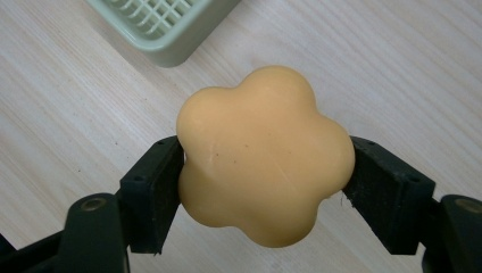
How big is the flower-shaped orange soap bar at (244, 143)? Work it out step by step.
True size ≈ 5.4 cm
Edges: (203, 89), (310, 228)
Size in the image = √((310 − 203)² + (228 − 89)²) = 175 px
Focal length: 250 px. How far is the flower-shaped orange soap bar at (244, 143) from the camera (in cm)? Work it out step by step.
Distance = focal length × true size / size in the image = 250 × 5.4 / 175 = 7.7 cm
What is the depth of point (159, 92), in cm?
19.2
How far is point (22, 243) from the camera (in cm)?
20.2
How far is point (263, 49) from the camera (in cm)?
18.6
